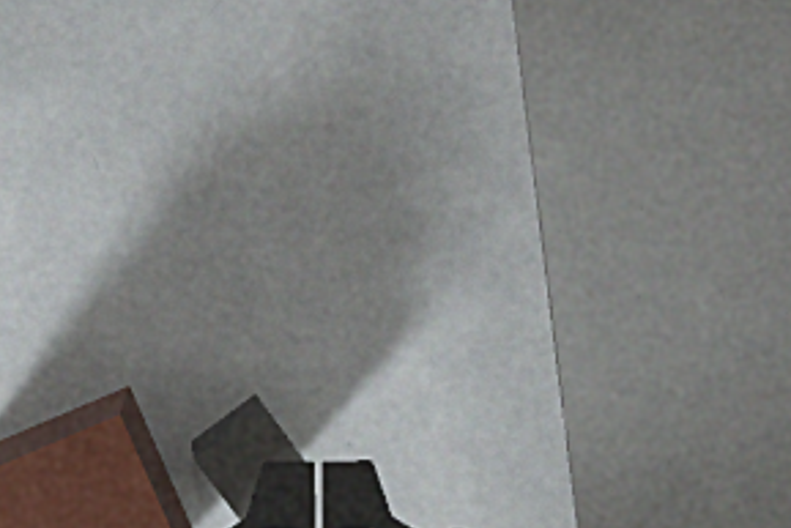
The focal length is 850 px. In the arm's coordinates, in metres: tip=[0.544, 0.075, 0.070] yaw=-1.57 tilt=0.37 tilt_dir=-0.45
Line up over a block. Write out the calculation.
Block: at (242, 452)
Going straight down, the gripper lands at: (247, 390)
Error right in the picture ≈ -0.005 m
Error up in the picture ≈ -0.015 m
Picture right, in the arm's axes = (cos(yaw), sin(yaw)) = (cos(-1.57), sin(-1.57)) = (0.001, -1.000)
Picture up, in the arm's axes = (-sin(yaw), cos(yaw)) = (1.000, 0.001)
Move = error right × picture right + error up × picture up = -0.005 × (0.001, -1.000) + (-0.015) × (1.000, 0.001) = (-0.015, 0.005) m
Goal = tip + move = (0.544, 0.075) + (-0.015, 0.005) = (0.529, 0.080) m
Length of the move = √((-0.015)² + 0.005²) = 0.016 m
Lined up before moving (within 0.02 m)? 0.016 < 0.02, so yes
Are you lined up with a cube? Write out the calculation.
Cube: at (56, 523)
Going straight down, the gripper lands at: (247, 390)
Error right in the picture ≈ -0.059 m
Error up in the picture ≈ -0.026 m
Picture right, in the arm's axes = (cos(yaw), sin(yaw)) = (cos(-1.57), sin(-1.57)) = (0.001, -1.000)
Picture up, in the arm's axes = (-sin(yaw), cos(yaw)) = (1.000, 0.001)
Move = error right × picture right + error up × picture up = -0.059 × (0.001, -1.000) + (-0.026) × (1.000, 0.001) = (-0.026, 0.059) m
Goal = tip + move = (0.544, 0.075) + (-0.026, 0.059) = (0.518, 0.134) m
Length of the move = √((-0.026)² + 0.059²) = 0.064 m
Lined up (within 0.02 m)? 0.064 ≥ 0.02, so no
